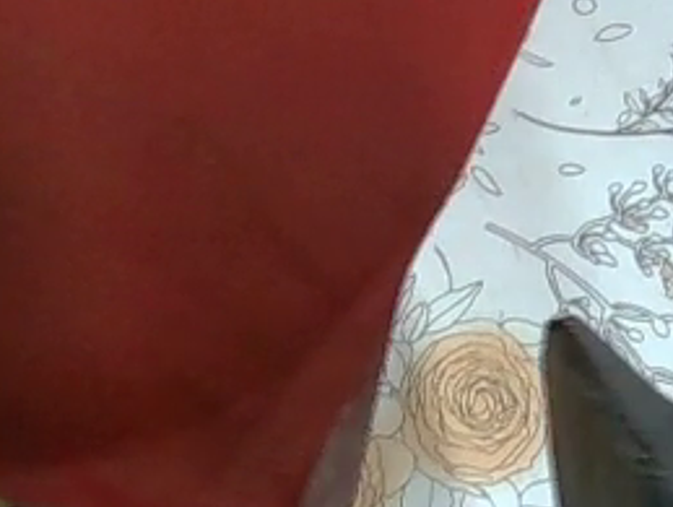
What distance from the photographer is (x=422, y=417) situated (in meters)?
0.255

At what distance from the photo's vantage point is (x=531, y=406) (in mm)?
258

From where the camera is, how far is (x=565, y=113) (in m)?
0.274

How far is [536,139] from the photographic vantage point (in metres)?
0.271

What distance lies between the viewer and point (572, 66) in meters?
0.276

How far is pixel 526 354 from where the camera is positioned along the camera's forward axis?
0.260 meters

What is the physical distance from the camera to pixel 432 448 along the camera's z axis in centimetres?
25.3
